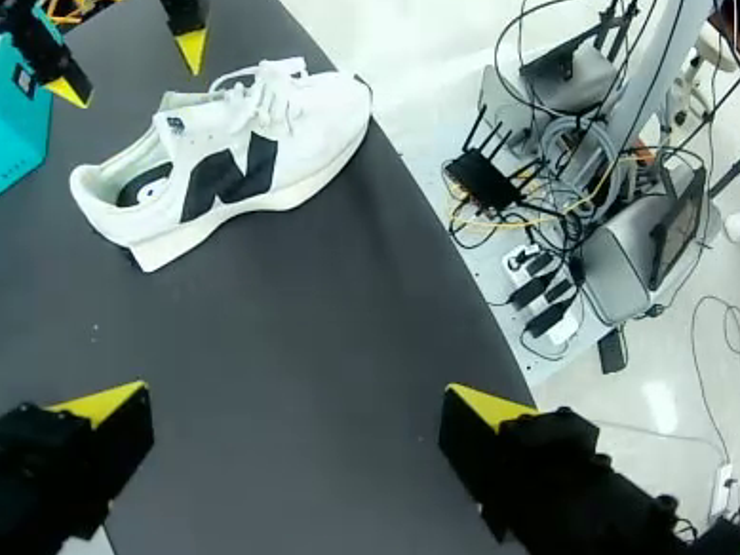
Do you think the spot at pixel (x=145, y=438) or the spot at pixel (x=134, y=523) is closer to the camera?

The spot at pixel (x=145, y=438).

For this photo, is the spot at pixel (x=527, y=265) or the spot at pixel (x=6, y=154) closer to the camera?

The spot at pixel (x=6, y=154).

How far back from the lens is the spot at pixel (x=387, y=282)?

Roughly 13.5 inches.

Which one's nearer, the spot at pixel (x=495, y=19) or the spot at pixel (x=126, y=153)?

The spot at pixel (x=126, y=153).

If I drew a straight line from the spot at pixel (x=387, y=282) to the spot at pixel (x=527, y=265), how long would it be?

Roughly 29.2 inches.

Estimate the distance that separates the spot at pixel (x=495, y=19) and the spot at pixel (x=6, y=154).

Roughly 74.6 inches.

